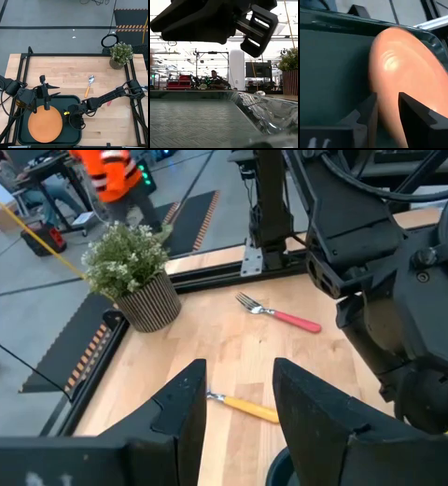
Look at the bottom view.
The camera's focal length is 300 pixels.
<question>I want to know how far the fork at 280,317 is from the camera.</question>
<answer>58.5 centimeters</answer>
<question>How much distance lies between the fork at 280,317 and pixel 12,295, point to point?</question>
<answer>387.9 centimeters</answer>
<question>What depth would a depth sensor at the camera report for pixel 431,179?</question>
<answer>71.6 centimeters</answer>
